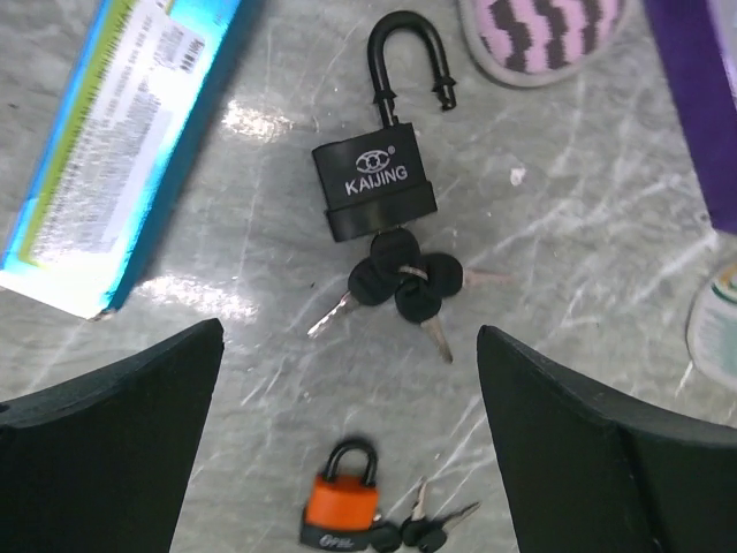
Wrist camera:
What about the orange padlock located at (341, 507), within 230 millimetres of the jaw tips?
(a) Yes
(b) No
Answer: a
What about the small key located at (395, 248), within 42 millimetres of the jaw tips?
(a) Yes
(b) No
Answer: b
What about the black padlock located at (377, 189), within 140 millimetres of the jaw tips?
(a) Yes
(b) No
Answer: a
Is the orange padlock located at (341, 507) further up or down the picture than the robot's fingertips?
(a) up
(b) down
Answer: b
